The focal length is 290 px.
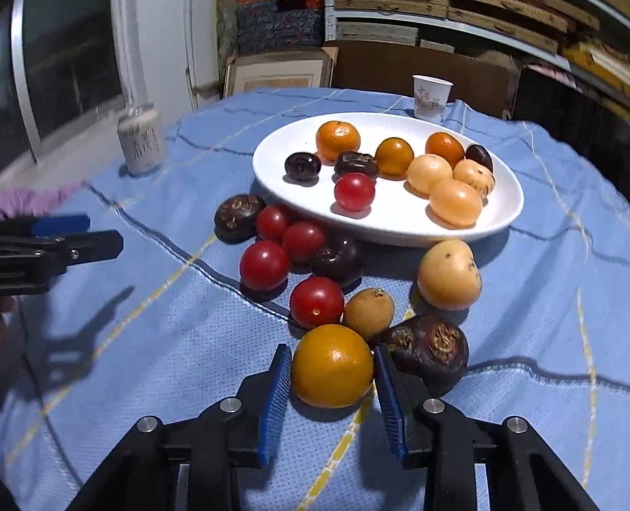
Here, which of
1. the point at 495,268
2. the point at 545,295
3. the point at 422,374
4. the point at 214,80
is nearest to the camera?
the point at 422,374

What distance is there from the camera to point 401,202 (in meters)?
0.233

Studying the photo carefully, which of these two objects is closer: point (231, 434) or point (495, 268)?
point (231, 434)

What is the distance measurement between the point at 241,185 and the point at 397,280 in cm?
18.6

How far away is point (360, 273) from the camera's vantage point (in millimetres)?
170

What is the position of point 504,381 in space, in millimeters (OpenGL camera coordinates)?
(96, -63, -111)

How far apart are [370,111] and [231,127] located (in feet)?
0.839

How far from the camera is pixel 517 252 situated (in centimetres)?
19.8

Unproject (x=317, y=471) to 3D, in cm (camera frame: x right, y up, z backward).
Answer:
(-0.1, -9.4, -9.8)

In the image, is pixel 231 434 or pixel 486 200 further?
pixel 486 200

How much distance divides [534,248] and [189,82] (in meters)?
1.678

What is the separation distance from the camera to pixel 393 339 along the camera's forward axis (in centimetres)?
12.7

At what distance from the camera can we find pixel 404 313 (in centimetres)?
16.3

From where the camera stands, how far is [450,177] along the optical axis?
0.227 m

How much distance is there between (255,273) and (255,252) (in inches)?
0.50

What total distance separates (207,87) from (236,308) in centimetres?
168.1

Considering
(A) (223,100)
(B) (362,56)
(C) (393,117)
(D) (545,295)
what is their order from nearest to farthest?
(D) (545,295) → (C) (393,117) → (A) (223,100) → (B) (362,56)

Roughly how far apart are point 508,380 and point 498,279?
0.089 m

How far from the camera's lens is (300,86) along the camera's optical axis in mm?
1269

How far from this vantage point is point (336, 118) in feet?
1.095

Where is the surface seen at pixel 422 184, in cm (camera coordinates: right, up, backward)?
(9.3, 6.4, -23.3)

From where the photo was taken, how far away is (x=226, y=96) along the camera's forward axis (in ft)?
4.674
